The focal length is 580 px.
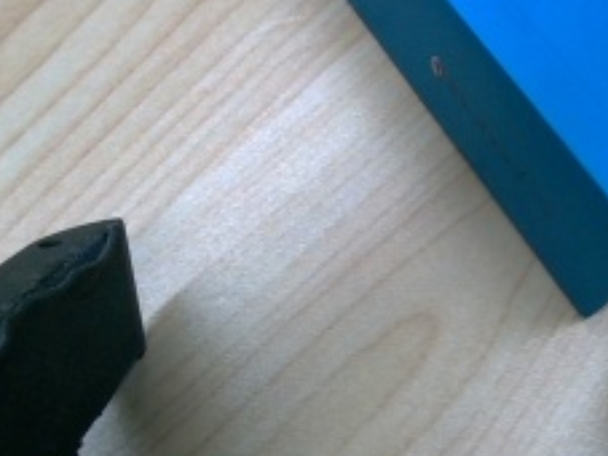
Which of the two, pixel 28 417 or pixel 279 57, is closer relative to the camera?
pixel 28 417

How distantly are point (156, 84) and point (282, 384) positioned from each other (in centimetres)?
6.5

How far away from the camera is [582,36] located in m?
0.08

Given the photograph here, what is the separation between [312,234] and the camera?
103 mm

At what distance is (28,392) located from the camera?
0.213 ft

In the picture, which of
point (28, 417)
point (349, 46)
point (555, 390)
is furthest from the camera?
point (349, 46)

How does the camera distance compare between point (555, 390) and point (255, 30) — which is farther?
point (255, 30)

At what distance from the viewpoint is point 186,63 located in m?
0.12

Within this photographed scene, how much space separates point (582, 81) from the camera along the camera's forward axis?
2.96 inches

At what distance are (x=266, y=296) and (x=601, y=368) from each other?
5.6 cm

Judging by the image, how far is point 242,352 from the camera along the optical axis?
96mm

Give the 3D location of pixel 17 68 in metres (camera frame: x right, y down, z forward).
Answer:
(-0.056, -0.031, 0.125)

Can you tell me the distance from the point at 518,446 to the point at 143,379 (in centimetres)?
6.0

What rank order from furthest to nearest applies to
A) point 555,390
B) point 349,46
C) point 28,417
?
1. point 349,46
2. point 555,390
3. point 28,417

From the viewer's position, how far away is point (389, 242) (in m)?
0.10

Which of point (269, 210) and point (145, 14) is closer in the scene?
point (269, 210)

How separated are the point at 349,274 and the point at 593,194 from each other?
0.04 metres

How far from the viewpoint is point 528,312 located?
9.3 cm

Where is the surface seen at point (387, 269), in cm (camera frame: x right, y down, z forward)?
(1.4, 0.7, 9.9)

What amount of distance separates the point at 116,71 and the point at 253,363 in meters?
0.07

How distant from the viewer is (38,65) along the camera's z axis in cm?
12.5

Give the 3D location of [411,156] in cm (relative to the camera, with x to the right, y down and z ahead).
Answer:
(2.0, -1.3, 10.7)
